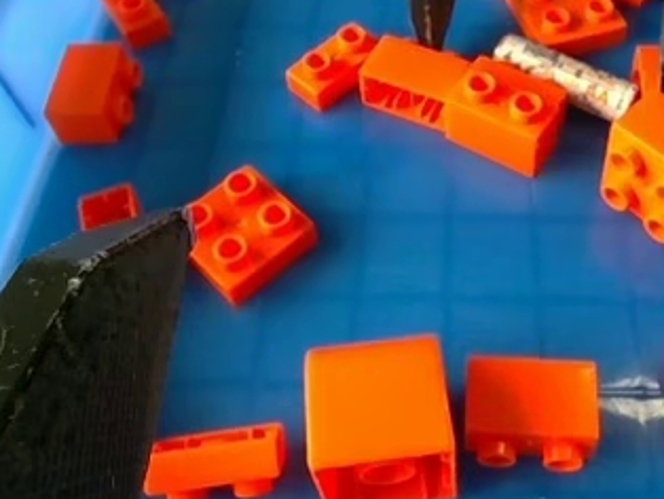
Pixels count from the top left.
Tell me if the spot at pixel column 43, row 489 is beyond 1 inch from the camera. Yes or no? -> yes
What is the depth value of the spot at pixel column 79, row 282? Reply in plain English. -> The depth is 2.8 inches.
How far is the spot at pixel column 275, row 64 located from the spot at pixel column 43, row 489? Reply in plain English. -> I get 8.6 inches.
